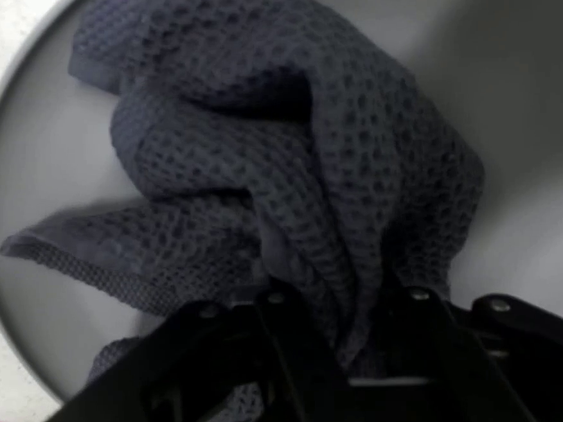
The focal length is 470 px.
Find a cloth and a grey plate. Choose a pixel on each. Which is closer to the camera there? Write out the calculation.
Cloth: pixel (304, 171), depth: about 12.8 cm
Grey plate: pixel (527, 66), depth: about 15.0 cm
Depths: 12.8 < 15.0
Closer: cloth
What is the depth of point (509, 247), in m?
0.18
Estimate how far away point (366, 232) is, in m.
0.13
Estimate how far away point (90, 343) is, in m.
0.22
